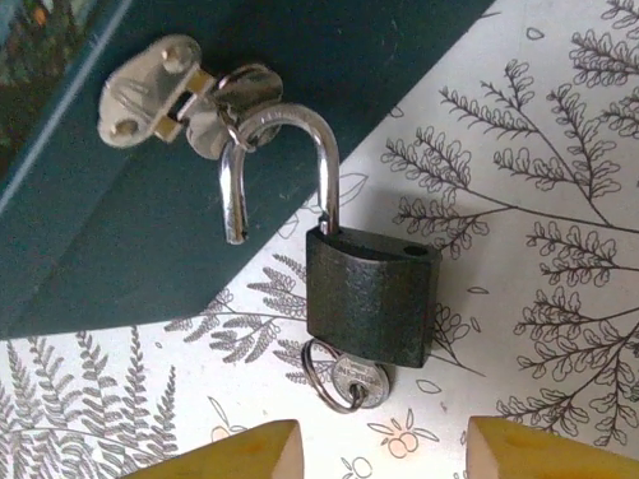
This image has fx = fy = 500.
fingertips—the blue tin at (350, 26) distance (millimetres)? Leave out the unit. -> 81
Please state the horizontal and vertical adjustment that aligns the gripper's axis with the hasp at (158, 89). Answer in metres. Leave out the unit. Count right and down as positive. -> [-0.036, -0.062]
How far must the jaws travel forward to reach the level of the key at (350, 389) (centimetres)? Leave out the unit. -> 3.6
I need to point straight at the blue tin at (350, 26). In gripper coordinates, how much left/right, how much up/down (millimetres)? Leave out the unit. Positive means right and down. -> [-7, -71]
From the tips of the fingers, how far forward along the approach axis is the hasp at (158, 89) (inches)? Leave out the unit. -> 0.5
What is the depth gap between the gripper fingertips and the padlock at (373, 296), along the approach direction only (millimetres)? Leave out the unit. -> 26
